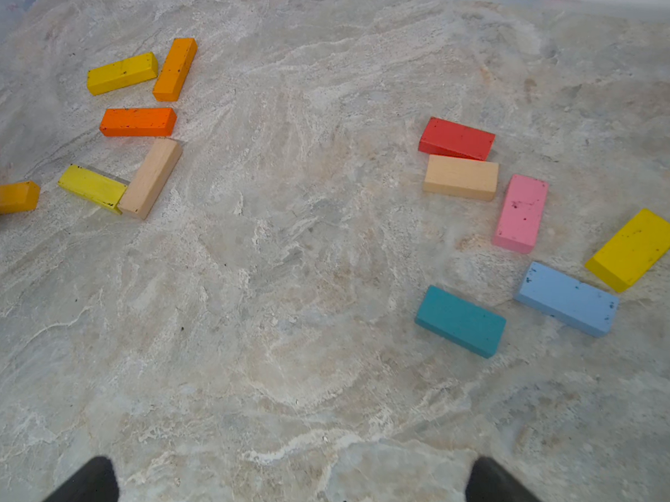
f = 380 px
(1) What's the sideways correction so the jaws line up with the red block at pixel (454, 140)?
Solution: 147 mm to the right
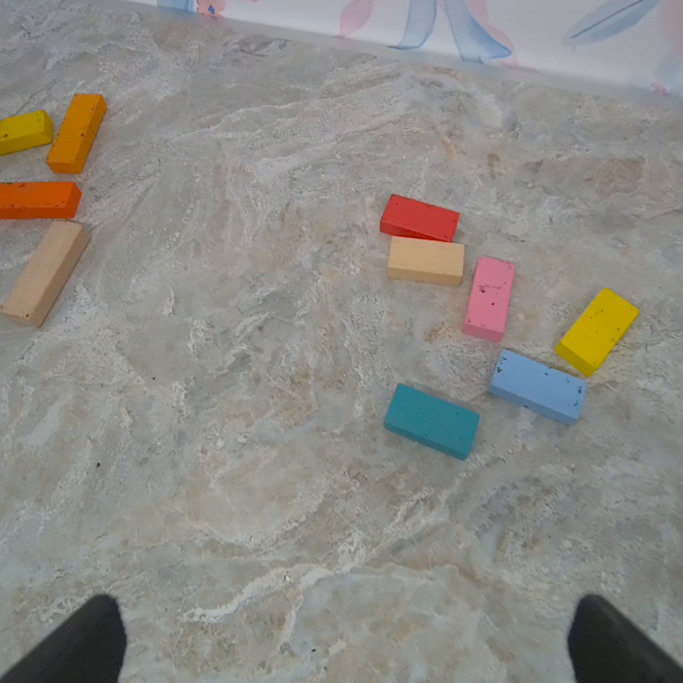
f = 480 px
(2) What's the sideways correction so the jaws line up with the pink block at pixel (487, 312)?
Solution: 100 mm to the right
